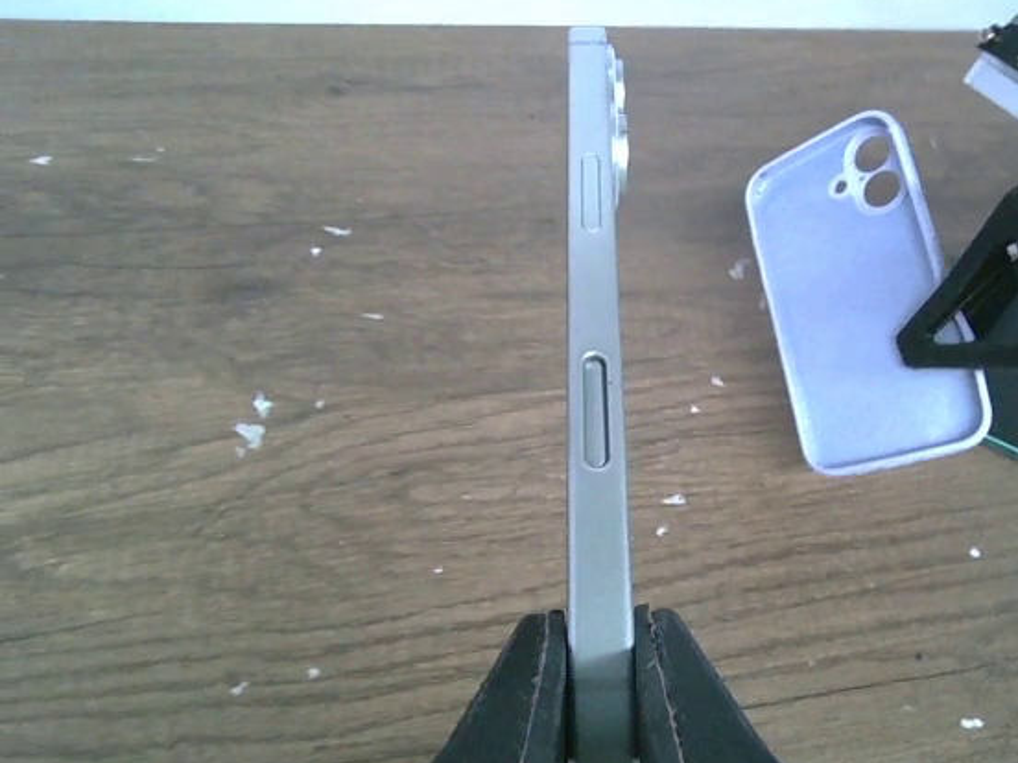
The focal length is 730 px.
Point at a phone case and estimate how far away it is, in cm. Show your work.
Position in the image: (851, 258)
Edge pixels: (823, 133), (905, 462)
Size in the image = √((905 - 823)² + (462 - 133)²) = 339 px
Actual size ≈ 15.7 cm
Distance = focal length · actual size / size in the image = 730 · 15.7 / 339 = 33.8 cm
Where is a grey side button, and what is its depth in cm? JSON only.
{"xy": [596, 452], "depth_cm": 9.6}
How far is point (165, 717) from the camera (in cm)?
25.7
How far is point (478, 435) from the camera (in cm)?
34.2
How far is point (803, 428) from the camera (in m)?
0.320
